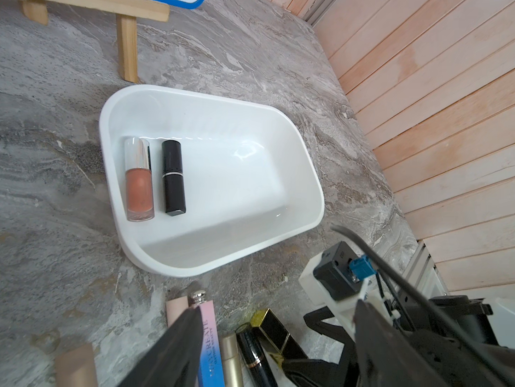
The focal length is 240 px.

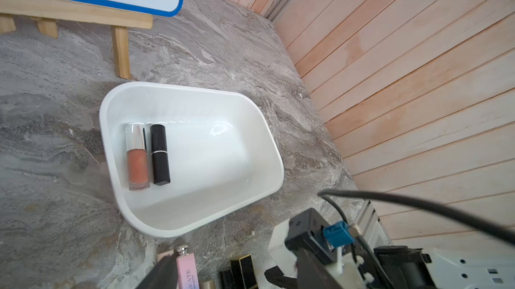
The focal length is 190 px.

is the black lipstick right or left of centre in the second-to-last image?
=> left
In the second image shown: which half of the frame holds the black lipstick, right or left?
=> left
